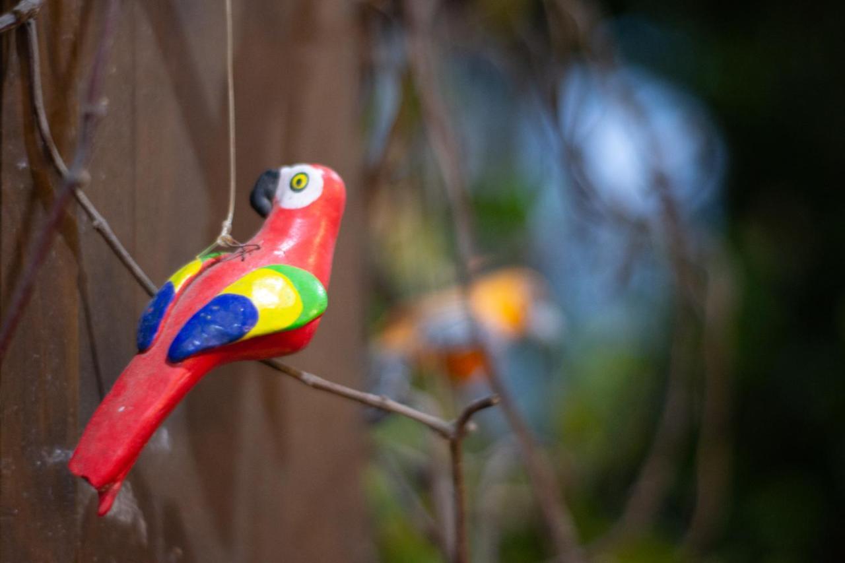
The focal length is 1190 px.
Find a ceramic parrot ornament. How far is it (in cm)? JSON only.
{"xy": [222, 319], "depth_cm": 29.9}
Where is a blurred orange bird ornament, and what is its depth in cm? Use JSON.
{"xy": [452, 330], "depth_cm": 74.8}
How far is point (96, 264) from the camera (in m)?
0.350
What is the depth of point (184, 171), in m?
0.400
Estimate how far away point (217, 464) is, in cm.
43.7
